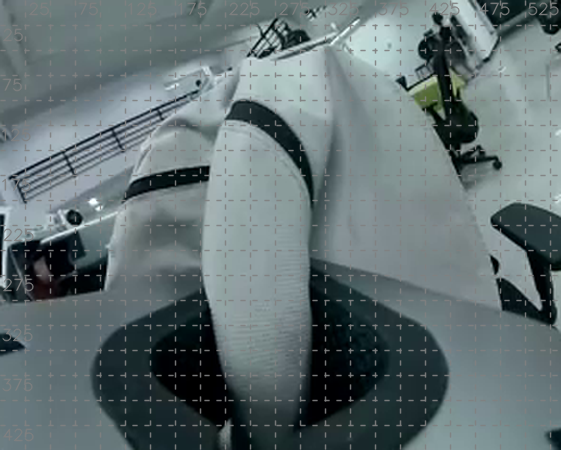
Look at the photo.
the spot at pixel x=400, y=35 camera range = 4.18 metres
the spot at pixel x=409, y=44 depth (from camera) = 4.18 metres
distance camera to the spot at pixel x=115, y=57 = 2.32 metres
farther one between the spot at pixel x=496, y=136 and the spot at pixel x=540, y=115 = The spot at pixel x=496, y=136
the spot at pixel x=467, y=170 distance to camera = 2.30 metres
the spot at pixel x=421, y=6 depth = 3.81 metres
